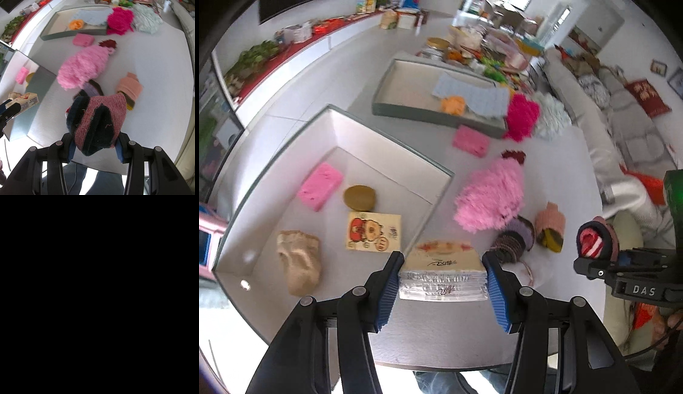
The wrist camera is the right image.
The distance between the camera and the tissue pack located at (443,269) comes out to 0.10 metres.
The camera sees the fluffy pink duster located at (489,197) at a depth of 0.25 metres.
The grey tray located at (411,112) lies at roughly 0.32 metres from the camera.
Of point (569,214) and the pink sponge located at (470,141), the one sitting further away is point (569,214).
